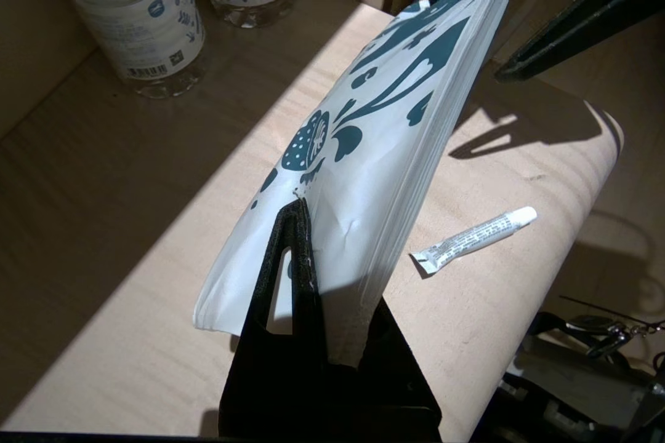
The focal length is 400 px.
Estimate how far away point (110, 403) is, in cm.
21.7
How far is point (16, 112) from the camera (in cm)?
28.5
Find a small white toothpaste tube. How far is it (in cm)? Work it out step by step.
Pixel: (503, 225)
Edges: (418, 265), (536, 214)
Apparent size = sqrt((536 - 418)^2 + (265 - 214)^2) = 129 px
Physical size ≈ 7.6 cm
Distance = focal length * physical size / apparent size = 400 * 7.6 / 129 = 23.6 cm
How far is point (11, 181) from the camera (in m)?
0.28
